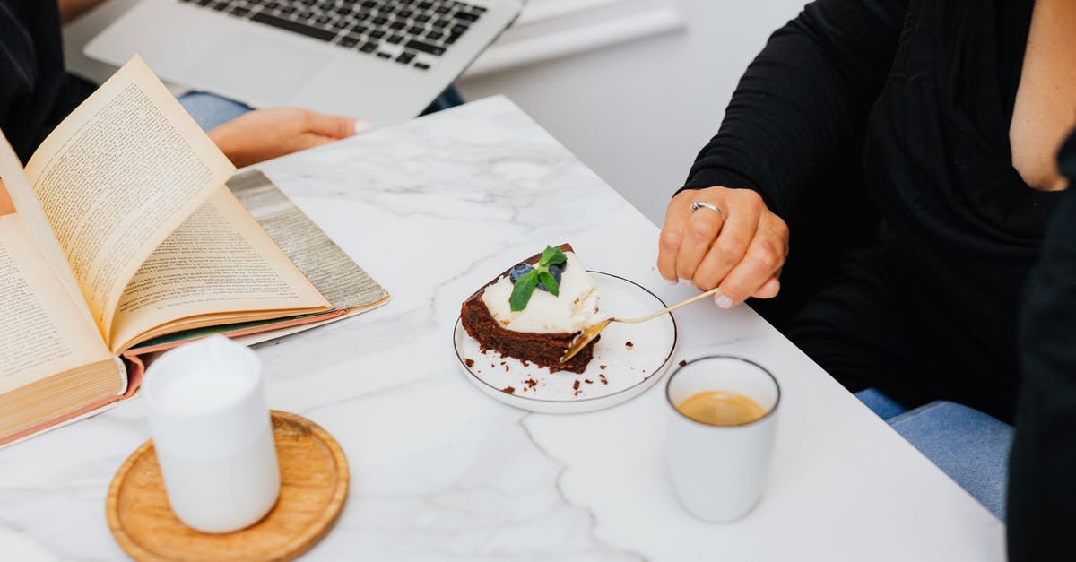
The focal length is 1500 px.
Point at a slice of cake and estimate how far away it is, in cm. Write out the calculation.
Position in the image: (536, 310)
Opposite edges: (467, 331), (596, 292)
Size in the image = √((596 − 467)² + (331 − 292)²) = 135 px
True size ≈ 9.1 cm
Distance = focal length × true size ÷ size in the image = 1500 × 9.1 ÷ 135 = 101.1 cm
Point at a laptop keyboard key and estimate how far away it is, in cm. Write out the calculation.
Position in the image: (292, 26)
Opposite edges: (253, 15), (334, 37)
Size in the image = √((334 − 253)² + (37 − 15)²) = 84 px
True size ≈ 9.3 cm
Distance = focal length × true size ÷ size in the image = 1500 × 9.3 ÷ 84 = 166.1 cm
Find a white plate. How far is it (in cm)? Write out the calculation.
Position in the image: (602, 370)
Opposite edges: (479, 388), (674, 332)
Size in the image = √((674 − 479)² + (388 − 332)²) = 203 px
True size ≈ 13.7 cm
Distance = focal length × true size ÷ size in the image = 1500 × 13.7 ÷ 203 = 101.2 cm
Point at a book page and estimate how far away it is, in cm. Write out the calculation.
Position in the image: (123, 182)
Opposite edges: (86, 303), (155, 76)
Size in the image = √((155 − 86)² + (303 − 76)²) = 237 px
True size ≈ 16.1 cm
Distance = focal length × true size ÷ size in the image = 1500 × 16.1 ÷ 237 = 101.9 cm
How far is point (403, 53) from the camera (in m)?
1.583
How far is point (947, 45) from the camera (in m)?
1.091
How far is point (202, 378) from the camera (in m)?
0.871
